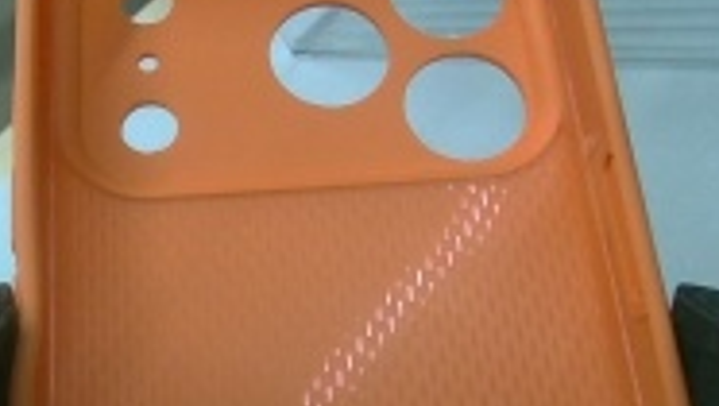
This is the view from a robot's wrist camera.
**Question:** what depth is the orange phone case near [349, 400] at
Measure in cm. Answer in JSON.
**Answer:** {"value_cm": 8.7}

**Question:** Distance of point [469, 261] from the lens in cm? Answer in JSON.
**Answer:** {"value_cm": 9.5}

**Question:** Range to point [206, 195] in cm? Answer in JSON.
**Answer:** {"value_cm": 9.5}

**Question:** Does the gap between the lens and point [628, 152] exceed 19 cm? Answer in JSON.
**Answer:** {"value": false}

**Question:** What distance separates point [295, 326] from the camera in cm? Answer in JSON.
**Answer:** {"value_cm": 9.0}

